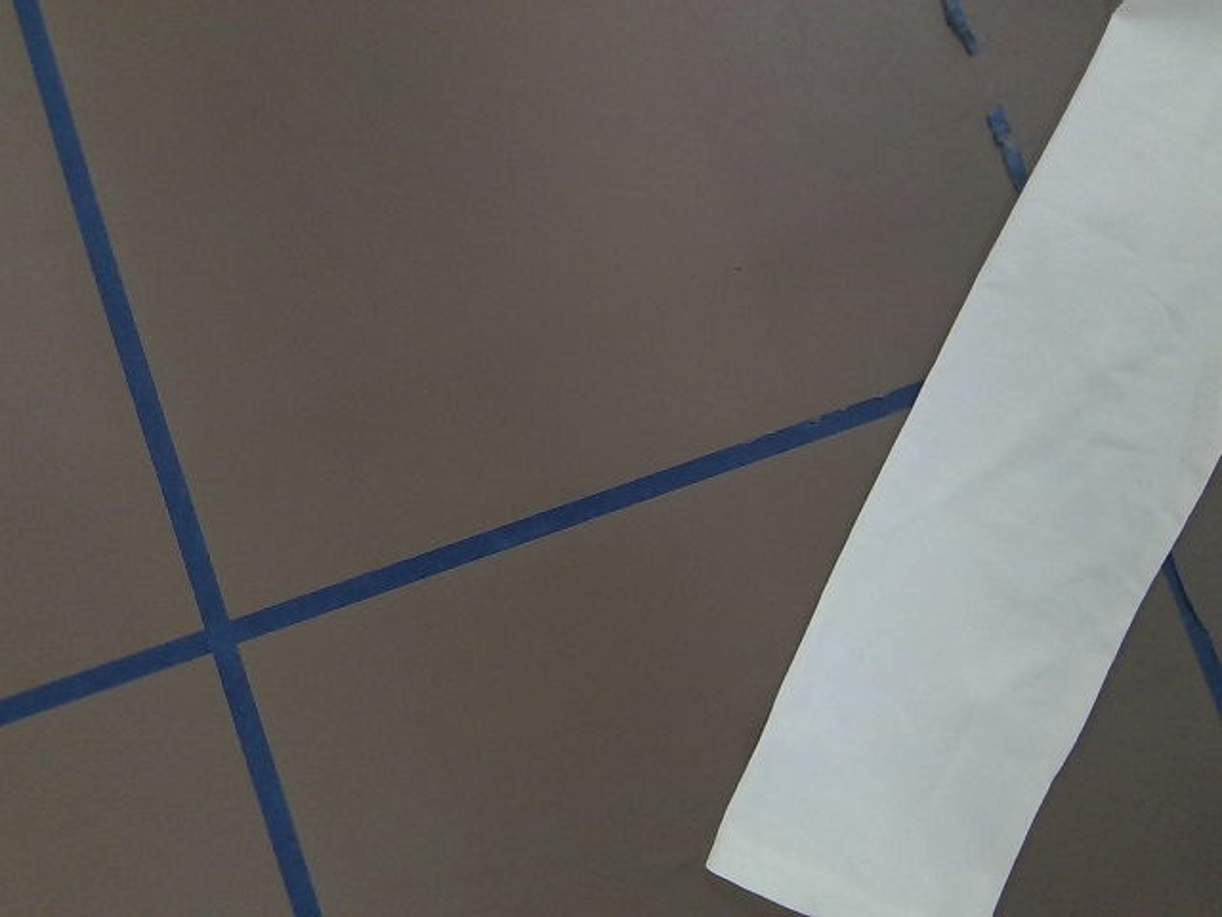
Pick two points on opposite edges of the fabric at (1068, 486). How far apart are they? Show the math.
Real span ≈ 13.0 cm
Opposite edges: (914, 409), (1172, 538)
Span in pixels = √((1172 - 914)² + (538 - 409)²) = 288 px
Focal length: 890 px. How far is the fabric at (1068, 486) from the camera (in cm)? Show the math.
Distance = focal length · real span / span in pixels = 890 · 13.0 / 288 = 40.2 cm
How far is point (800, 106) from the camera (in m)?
0.402
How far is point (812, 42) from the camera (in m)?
0.407
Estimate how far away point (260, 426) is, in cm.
36.2
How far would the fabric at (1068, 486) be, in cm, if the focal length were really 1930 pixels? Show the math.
Distance = focal length · real span / span in pixels = 1930 · 13.0 / 288 = 87.1 cm
